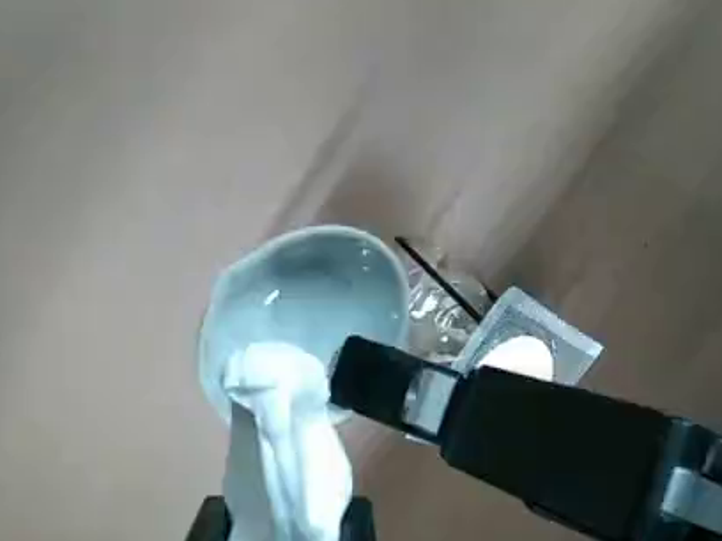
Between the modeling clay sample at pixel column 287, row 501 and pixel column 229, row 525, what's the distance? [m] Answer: Looks like 0.02 m.
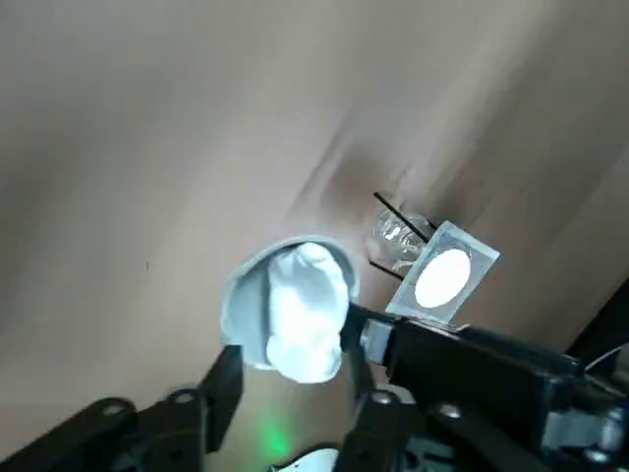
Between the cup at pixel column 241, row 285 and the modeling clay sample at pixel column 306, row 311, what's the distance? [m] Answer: Looks like 0.04 m.
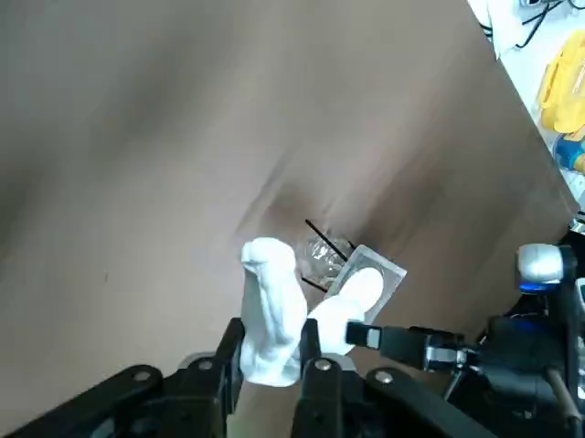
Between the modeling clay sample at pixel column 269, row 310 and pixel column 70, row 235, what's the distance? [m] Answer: Looks like 0.38 m.
